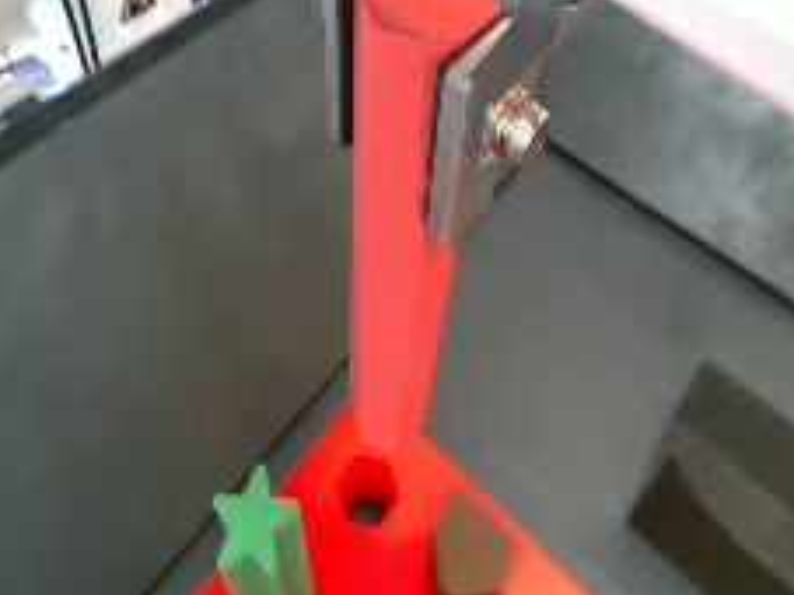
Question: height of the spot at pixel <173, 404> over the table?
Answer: Relative to the table, the height of the spot at pixel <173, 404> is 56 millimeters.

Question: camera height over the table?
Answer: The camera is 363 millimeters above the table.

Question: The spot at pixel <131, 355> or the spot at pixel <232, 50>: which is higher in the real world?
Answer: The one that's higher is the spot at pixel <232, 50>.

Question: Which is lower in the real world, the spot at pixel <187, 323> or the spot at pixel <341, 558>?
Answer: Of the spot at pixel <187, 323> and the spot at pixel <341, 558>, the spot at pixel <341, 558> is lower.

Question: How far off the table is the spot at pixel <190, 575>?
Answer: Relative to the table, the height of the spot at pixel <190, 575> is 0 millimeters.

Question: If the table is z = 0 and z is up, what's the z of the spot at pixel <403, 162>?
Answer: The spot at pixel <403, 162> is 267 millimeters above the table.

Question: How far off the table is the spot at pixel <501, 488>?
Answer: Relative to the table, the height of the spot at pixel <501, 488> is 0 millimeters.

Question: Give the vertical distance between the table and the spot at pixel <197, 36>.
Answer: Relative to the table, the height of the spot at pixel <197, 36> is 164 millimeters.

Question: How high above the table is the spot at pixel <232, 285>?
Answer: Measured up from the table, the spot at pixel <232, 285> is at 75 millimeters.

